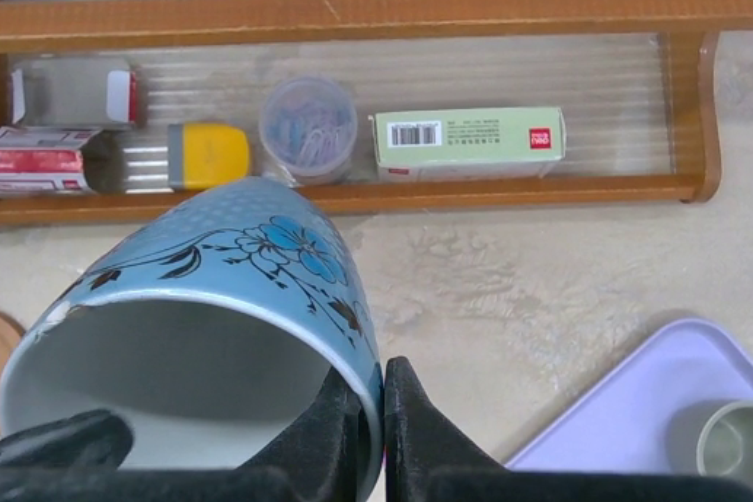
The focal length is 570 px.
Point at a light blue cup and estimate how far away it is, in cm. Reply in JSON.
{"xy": [209, 329], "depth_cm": 17.5}
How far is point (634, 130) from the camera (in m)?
0.403
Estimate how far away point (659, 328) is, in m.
0.391
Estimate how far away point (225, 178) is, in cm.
37.3
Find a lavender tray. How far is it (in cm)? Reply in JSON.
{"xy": [691, 363], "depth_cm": 38.5}
